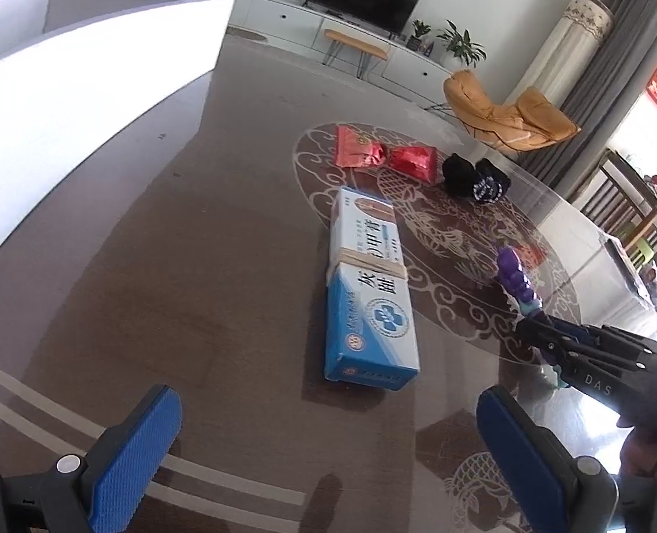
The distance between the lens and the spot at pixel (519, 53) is 2.457 m.
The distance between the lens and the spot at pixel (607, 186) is 2.042 m.
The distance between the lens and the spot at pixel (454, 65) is 2.648 m.
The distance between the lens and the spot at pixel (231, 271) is 0.172 m.
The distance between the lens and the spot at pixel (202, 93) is 0.299 m.
